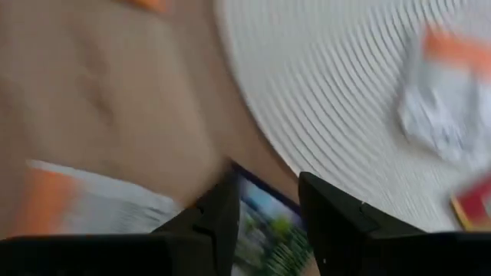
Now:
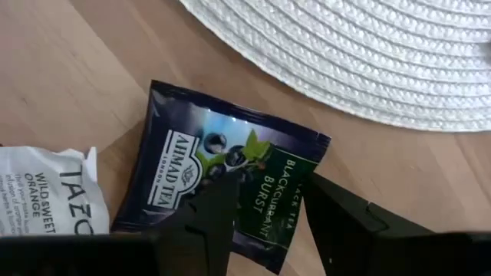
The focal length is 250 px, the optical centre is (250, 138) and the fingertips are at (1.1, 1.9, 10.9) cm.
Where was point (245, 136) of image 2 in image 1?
[276, 214]
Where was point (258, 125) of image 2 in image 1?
[282, 204]
